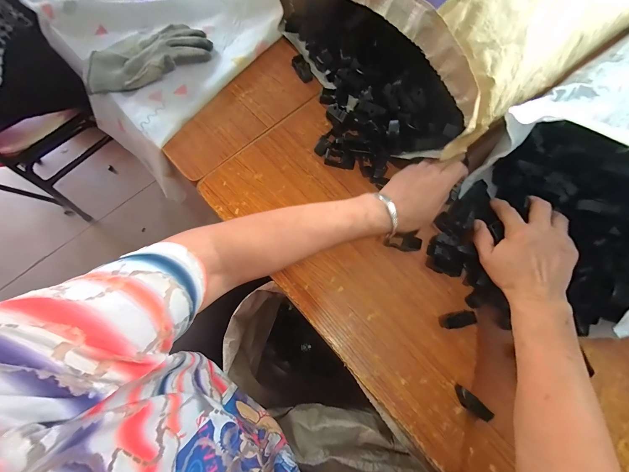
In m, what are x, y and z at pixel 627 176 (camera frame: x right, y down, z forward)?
(0.414, -0.079, 0.355)

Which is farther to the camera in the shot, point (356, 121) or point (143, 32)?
point (143, 32)

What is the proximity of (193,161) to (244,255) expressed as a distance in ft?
0.79

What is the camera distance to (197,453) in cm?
24.1

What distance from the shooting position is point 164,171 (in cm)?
49.4

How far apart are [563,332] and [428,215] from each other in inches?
7.39

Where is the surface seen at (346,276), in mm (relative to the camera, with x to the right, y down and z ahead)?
(47, 60, 398)

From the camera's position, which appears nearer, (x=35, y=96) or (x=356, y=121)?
(x=356, y=121)

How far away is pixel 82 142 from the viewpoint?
0.83 metres

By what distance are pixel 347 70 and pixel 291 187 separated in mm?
226

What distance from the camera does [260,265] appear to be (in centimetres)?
31.0

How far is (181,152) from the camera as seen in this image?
45.1 cm

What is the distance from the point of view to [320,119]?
47.0 centimetres

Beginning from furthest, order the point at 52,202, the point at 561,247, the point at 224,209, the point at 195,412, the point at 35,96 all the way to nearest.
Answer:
the point at 52,202, the point at 35,96, the point at 224,209, the point at 561,247, the point at 195,412

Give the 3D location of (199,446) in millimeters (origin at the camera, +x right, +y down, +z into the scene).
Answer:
(-105, 192, 244)

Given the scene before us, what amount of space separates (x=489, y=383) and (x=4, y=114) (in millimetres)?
1146

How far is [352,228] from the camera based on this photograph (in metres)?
0.34

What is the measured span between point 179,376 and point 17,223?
1.13 metres

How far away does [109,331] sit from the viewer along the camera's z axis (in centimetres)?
18.1

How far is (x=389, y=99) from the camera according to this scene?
426mm

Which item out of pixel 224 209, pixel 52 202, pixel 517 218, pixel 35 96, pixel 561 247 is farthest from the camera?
pixel 52 202

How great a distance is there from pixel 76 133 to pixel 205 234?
845 mm
